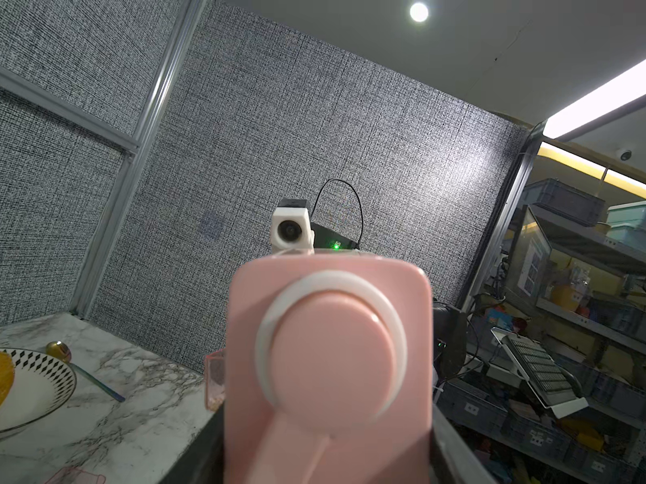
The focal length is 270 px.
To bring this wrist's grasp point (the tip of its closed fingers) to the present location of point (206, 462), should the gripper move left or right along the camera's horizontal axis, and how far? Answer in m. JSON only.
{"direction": "left", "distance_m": 0.029}

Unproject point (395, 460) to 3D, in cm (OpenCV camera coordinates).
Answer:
(2.0, 5.8, 7.5)

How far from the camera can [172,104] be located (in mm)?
770

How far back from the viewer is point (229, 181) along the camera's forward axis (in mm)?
762

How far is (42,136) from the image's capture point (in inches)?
21.63

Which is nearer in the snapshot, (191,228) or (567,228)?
(191,228)

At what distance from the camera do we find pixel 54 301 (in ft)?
2.228

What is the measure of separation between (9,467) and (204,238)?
51.0 cm

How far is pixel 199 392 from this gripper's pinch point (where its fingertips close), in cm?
66.1

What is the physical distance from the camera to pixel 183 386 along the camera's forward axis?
2.019 ft

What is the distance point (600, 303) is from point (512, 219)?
1552mm

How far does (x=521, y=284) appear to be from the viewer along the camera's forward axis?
2.110 feet

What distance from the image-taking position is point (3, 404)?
1.349 feet

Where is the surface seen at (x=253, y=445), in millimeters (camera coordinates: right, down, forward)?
(-19, 53, 74)

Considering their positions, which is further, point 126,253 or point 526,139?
point 126,253

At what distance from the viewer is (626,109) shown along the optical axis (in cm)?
46.6

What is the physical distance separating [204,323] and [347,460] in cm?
78.4

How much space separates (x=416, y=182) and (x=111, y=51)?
31.11 inches

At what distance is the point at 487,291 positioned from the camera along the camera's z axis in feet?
2.311

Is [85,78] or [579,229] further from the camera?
[579,229]

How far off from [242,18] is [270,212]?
51.3cm

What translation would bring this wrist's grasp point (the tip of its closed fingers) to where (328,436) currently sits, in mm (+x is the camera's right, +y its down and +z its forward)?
(2, -3, -22)

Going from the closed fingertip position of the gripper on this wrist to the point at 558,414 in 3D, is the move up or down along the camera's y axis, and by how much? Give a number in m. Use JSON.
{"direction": "down", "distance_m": 0.264}

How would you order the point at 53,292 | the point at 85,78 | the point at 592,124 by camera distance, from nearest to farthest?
1. the point at 592,124
2. the point at 85,78
3. the point at 53,292

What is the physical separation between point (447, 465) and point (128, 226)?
920 mm

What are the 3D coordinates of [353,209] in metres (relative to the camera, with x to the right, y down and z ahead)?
(0.086, -0.082, 0.753)

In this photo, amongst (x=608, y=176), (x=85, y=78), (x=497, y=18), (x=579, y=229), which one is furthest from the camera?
(x=608, y=176)
